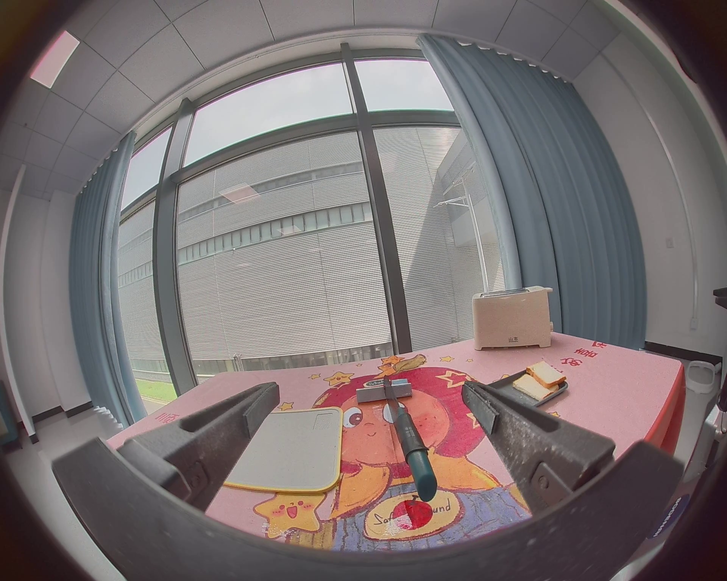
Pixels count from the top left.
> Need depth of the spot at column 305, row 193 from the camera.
Roughly 984 millimetres.
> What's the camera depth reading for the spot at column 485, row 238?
Roughly 951 millimetres.
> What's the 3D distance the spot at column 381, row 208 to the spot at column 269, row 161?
Roughly 771 millimetres.
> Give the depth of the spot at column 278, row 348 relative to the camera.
Roughly 1007 millimetres.
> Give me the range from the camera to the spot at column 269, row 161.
Roughly 991 millimetres.
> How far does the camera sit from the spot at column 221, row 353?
Roughly 1034 millimetres.
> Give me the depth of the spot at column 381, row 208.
Roughly 893 millimetres.
